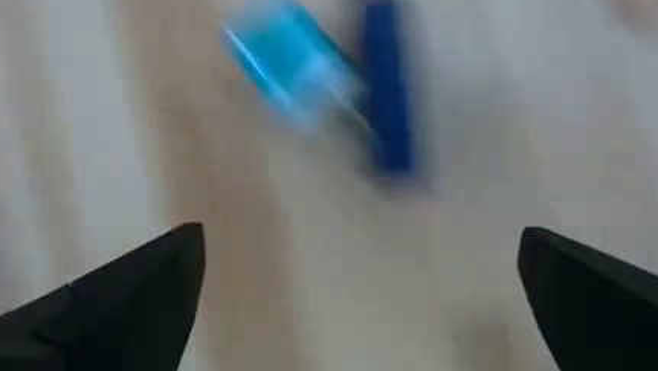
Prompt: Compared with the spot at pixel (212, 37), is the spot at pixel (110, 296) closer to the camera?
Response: Yes

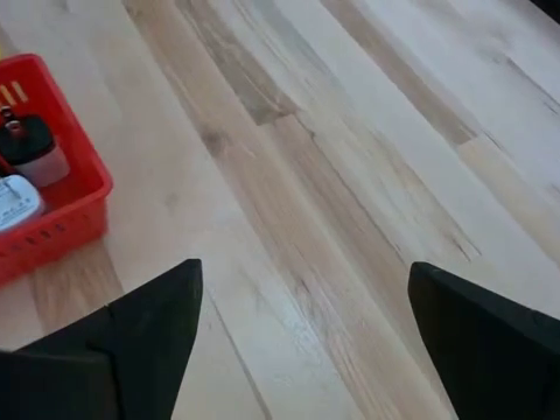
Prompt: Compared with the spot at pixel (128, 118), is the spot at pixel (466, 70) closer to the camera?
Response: No

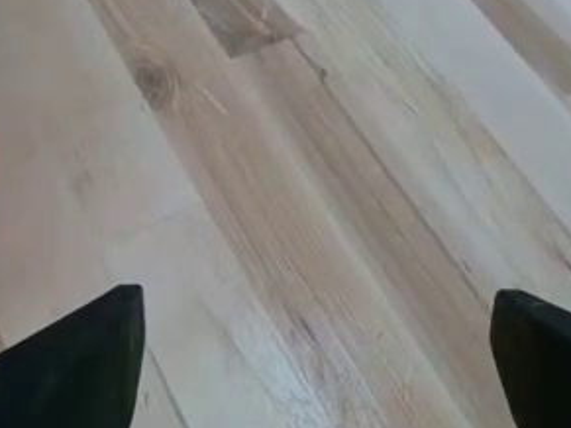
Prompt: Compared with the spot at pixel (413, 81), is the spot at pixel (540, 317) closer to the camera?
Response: Yes

